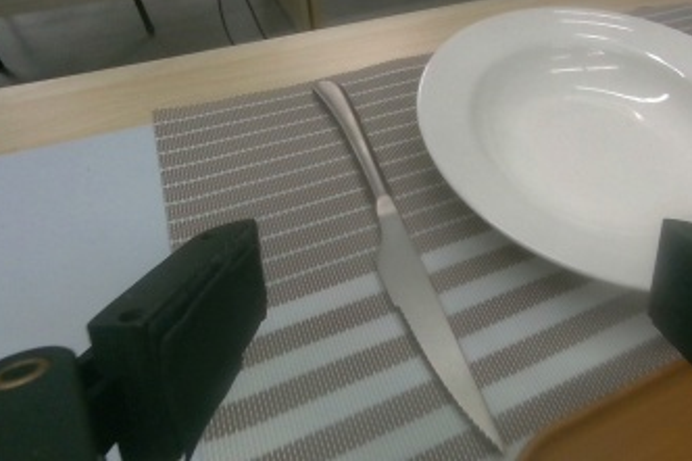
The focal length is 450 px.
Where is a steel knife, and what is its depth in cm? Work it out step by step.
Location: (409, 274)
Opposite edges: (379, 280), (421, 261)
Size in pixels = √((421 − 379)² + (280 − 261)²) = 46 px
Actual size ≈ 2.2 cm
Distance from the camera = focal length × actual size ÷ size in pixels = 450 × 2.2 ÷ 46 = 21.5 cm
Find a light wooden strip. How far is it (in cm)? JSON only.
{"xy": [96, 94], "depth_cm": 31.0}
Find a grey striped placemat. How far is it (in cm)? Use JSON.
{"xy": [284, 243], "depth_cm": 22.0}
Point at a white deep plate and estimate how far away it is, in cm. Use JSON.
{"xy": [622, 138], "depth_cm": 27.1}
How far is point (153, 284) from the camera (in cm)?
6.8
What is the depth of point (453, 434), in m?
0.173
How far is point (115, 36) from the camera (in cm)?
134.2
